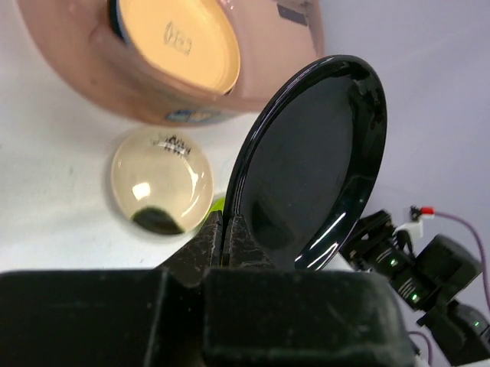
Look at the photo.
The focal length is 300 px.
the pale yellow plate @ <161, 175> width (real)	14.8 cm
